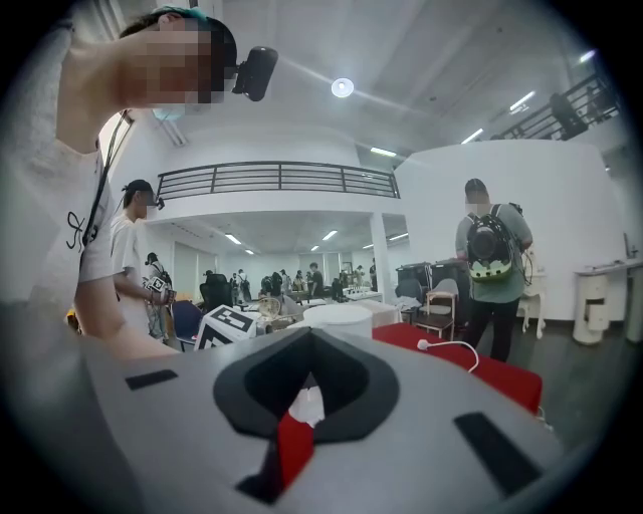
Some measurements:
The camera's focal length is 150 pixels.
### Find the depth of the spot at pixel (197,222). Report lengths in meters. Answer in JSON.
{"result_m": 2.932}

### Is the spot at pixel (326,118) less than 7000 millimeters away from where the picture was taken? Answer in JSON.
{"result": true}

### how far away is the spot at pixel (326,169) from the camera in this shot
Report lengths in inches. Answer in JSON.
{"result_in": 122.9}

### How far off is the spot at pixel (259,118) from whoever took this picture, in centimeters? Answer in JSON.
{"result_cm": 273.6}

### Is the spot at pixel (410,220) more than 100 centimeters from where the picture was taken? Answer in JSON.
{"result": true}

